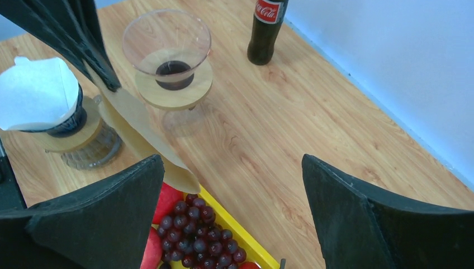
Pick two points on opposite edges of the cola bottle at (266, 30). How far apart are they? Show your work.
Physical size ~ 5.5 cm
Endpoints: (253, 27), (277, 33)
Size in the image = sqrt((277 - 253)**2 + (33 - 27)**2) = 25 px
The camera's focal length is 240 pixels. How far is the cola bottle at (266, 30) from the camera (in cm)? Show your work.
Distance from the camera = focal length * physical size / size in the image = 240 * 5.5 / 25 = 52.8 cm
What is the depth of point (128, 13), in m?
0.635
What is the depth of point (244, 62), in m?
0.592
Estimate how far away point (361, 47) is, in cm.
56.4
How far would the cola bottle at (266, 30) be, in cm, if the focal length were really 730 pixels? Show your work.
Distance from the camera = focal length * physical size / size in the image = 730 * 5.5 / 25 = 160.6 cm
